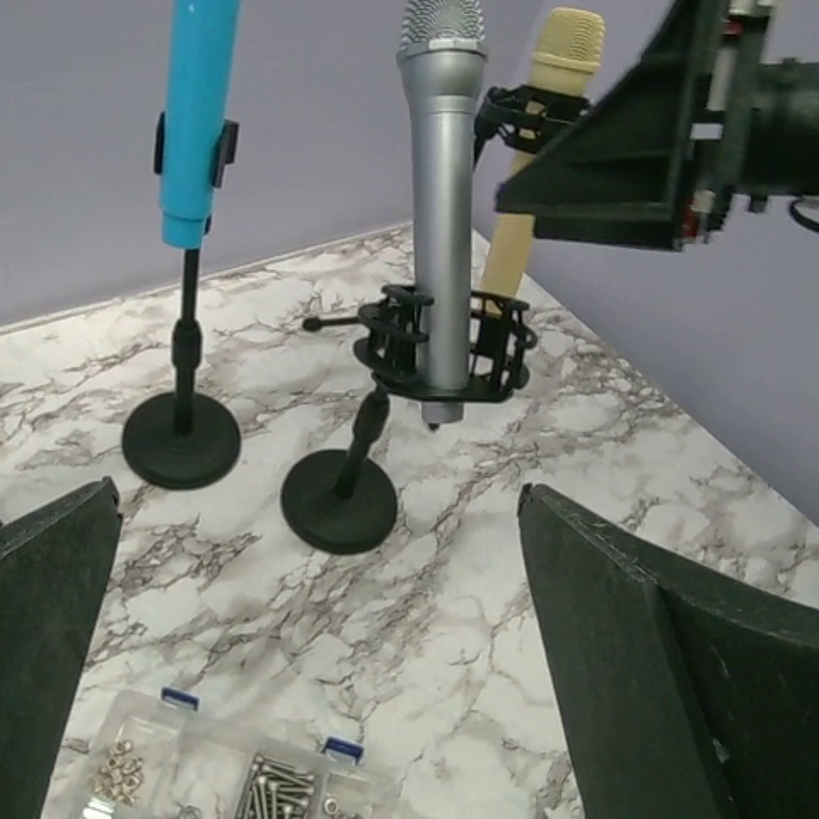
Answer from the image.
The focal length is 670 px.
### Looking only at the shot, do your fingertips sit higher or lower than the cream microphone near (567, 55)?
lower

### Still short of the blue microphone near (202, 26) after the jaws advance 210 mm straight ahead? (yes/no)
yes

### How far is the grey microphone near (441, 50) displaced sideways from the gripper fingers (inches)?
2.2 in right

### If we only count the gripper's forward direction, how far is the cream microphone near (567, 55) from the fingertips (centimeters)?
roughly 40.4 cm

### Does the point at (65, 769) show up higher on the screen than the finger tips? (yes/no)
no

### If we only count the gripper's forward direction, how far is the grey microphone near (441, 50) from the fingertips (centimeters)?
roughly 28.9 cm

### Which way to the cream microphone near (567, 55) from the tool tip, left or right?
right

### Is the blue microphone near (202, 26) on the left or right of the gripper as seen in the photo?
left

